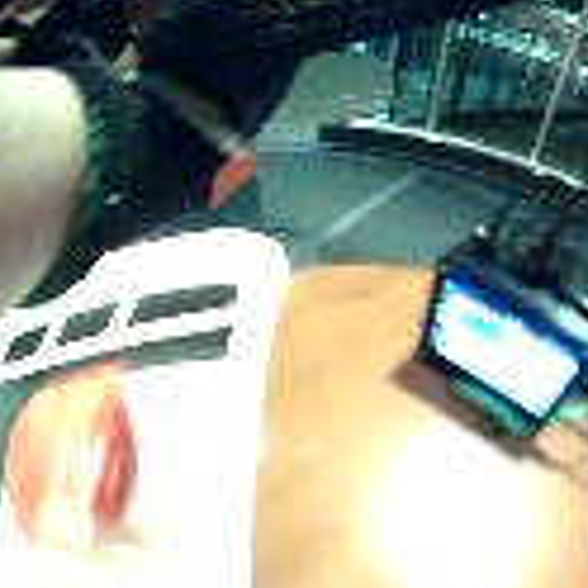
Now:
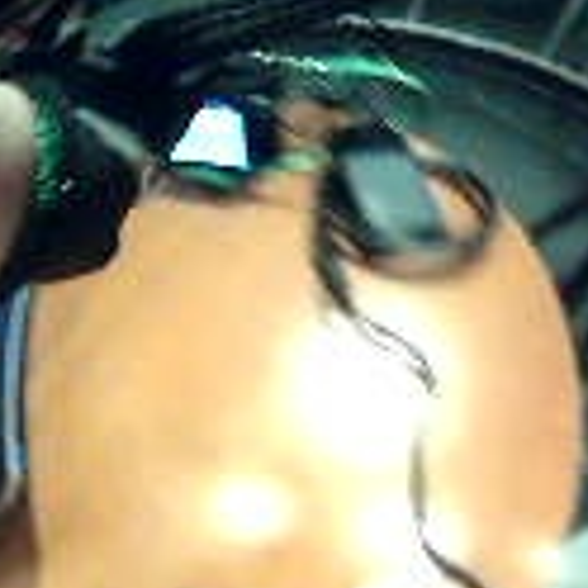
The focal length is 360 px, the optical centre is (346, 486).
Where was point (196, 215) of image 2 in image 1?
[476, 462]
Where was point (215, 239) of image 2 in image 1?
[504, 508]
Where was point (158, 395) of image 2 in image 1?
out of view
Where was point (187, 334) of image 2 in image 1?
out of view
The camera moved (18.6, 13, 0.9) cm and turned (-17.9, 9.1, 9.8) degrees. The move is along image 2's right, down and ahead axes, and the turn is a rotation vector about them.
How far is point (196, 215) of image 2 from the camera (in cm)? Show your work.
Same point in image 1: (476, 462)
Lens distortion: too large to triangulate
Depth ≈ 26.2 cm
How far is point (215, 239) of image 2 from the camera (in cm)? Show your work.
Same point in image 1: (504, 508)
Lens distortion: too large to triangulate
Depth ≈ 25.9 cm
